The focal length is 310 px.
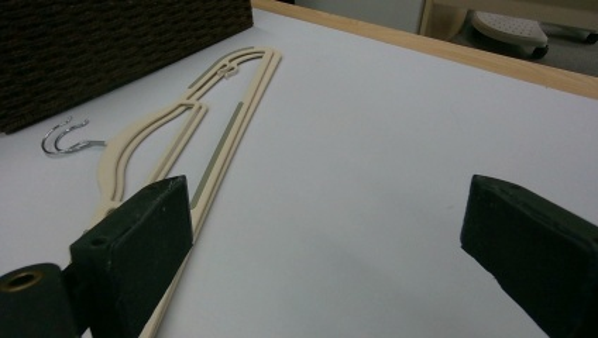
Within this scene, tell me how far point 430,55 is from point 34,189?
1.523ft

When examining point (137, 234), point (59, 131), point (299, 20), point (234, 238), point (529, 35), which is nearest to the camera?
point (137, 234)

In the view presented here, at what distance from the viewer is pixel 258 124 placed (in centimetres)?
32.3

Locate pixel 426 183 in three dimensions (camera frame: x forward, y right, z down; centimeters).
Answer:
(25.2, 10.6, 1.2)

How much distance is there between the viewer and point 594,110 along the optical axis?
0.982 feet

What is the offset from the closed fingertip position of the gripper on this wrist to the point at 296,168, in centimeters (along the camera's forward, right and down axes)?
(16.3, -1.0, -1.0)

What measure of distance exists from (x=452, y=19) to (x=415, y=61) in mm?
1450

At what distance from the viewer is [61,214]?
0.256 meters

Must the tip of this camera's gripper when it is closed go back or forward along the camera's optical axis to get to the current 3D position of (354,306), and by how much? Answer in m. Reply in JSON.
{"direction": "forward", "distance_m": 0.077}

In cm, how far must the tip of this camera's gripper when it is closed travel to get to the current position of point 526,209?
6.0

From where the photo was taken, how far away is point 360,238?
0.221 metres

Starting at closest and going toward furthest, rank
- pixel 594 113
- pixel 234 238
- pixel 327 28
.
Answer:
pixel 234 238
pixel 594 113
pixel 327 28

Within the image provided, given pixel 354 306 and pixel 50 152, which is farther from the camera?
pixel 50 152

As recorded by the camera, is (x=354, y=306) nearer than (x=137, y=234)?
No

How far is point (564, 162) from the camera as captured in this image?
256 mm

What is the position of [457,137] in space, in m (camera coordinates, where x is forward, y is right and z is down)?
(0.288, 0.151, -0.031)

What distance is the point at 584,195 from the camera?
233 millimetres

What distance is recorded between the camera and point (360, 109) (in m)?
0.330

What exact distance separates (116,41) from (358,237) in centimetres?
36.6

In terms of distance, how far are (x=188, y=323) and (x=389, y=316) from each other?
0.124 meters

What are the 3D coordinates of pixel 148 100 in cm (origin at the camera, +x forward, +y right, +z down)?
(37.2, -18.2, -8.4)

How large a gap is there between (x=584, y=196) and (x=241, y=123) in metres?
0.299

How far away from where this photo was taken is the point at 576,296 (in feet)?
0.209

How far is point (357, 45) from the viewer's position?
1.419 feet

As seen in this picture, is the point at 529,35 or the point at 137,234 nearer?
the point at 137,234

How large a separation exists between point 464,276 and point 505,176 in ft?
0.346

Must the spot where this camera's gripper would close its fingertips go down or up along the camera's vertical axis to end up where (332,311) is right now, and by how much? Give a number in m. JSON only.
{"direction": "down", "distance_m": 0.079}
